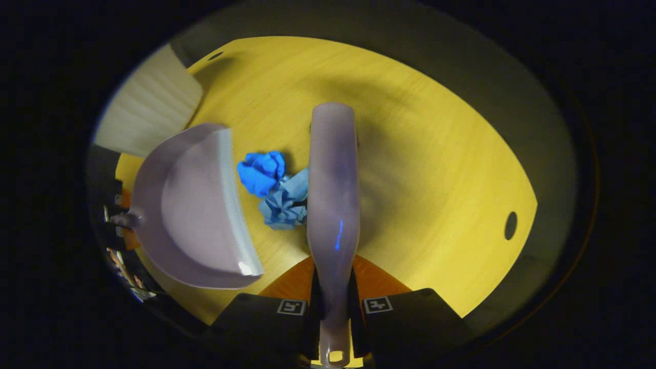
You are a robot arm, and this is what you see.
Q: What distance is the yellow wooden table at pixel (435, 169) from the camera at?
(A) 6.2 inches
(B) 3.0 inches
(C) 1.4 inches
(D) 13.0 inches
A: (A)
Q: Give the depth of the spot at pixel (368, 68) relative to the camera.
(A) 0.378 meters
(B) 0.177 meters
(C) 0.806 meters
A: (B)
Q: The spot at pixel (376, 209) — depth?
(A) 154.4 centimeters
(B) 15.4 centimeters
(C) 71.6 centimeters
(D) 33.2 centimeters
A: (B)
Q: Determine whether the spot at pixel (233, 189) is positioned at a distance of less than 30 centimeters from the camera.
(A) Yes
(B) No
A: (A)
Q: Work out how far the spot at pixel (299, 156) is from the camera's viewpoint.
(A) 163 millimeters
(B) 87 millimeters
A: (A)
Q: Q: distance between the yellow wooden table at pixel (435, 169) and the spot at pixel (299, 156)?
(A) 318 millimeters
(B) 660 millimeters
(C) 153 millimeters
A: (C)
